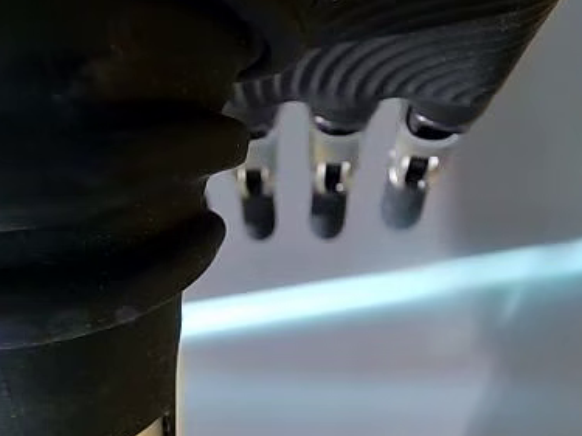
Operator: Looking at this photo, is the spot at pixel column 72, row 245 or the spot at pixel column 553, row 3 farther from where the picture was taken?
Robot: The spot at pixel column 553, row 3
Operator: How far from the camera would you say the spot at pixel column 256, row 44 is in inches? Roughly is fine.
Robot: 3 inches
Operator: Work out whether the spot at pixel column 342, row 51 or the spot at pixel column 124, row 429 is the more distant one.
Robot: The spot at pixel column 342, row 51
